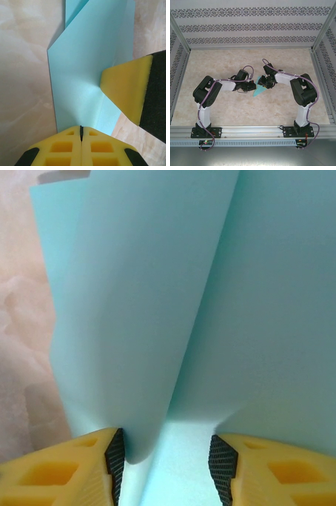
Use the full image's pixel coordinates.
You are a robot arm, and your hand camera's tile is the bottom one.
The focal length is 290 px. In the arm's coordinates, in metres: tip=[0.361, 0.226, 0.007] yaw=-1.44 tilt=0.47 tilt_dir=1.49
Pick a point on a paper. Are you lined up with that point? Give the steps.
Paper: at (291, 298)
Where the gripper would land: (176, 438)
Gap right in the picture ≈ 0.029 m
Gap up in the picture ≈ 0.050 m
Picture right, in the arm's axes = (cos(yaw), sin(yaw)) = (cos(-1.44), sin(-1.44)) = (0.130, -0.991)
Picture up, in the arm's axes = (-sin(yaw), cos(yaw)) = (0.991, 0.130)
Move = gap right × picture right + gap up × picture up = 0.029 × (0.130, -0.991) + 0.050 × (0.991, 0.130) = (0.053, -0.022) m
New position = tip + move = (0.361, 0.226) + (0.053, -0.022) = (0.414, 0.204) m
Length of the move = √(0.053² + (-0.022)²) = 0.057 m
Lined up (within 0.02 m)? 0.057 ≥ 0.02, so no
